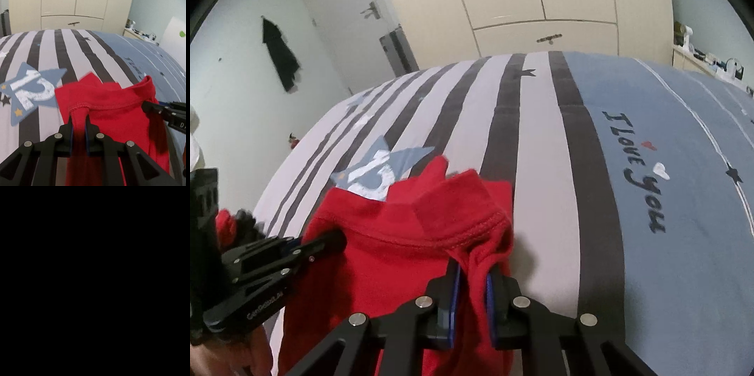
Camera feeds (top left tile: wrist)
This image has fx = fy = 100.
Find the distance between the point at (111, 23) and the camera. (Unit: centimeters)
113.2 cm.
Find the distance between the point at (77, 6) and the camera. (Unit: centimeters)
85.2 cm.
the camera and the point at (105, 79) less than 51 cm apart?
Yes.
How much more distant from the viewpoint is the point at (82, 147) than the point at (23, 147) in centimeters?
4.2 cm.
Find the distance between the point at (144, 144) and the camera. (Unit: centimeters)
13.5 cm.
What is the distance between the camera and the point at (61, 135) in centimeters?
7.6 cm.
